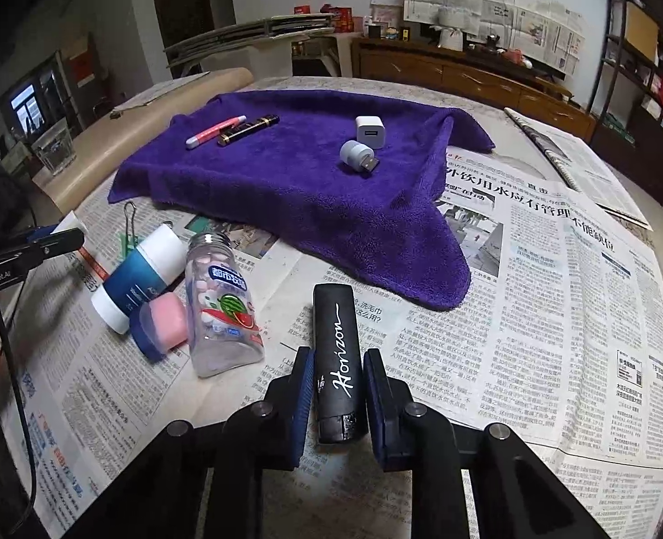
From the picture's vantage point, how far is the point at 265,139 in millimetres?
285

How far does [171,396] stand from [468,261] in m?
0.20

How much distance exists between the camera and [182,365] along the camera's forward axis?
138mm

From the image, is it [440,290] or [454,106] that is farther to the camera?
[454,106]

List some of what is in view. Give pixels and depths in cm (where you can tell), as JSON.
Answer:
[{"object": "blue cap", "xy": [164, 324], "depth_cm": 13.6}, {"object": "clear candy bottle", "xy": [222, 312]}, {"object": "drinking glass", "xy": [56, 152]}]

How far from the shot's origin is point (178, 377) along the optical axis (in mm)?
133

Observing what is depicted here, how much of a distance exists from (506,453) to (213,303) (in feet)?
0.42

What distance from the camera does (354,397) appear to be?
0.339 feet

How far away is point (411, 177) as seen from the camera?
0.714ft

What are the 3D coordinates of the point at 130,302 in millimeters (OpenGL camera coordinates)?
(-127, -19, -141)

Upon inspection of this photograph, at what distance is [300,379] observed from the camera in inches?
3.62

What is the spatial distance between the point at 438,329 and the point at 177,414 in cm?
15.3

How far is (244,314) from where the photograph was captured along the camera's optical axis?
0.13 m

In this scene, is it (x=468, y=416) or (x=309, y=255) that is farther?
(x=309, y=255)

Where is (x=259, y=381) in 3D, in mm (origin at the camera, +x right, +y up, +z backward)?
(-37, -57, -131)

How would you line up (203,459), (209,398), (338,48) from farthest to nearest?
(338,48) > (209,398) > (203,459)

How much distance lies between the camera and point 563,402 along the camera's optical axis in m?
0.10

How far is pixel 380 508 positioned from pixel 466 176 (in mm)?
266
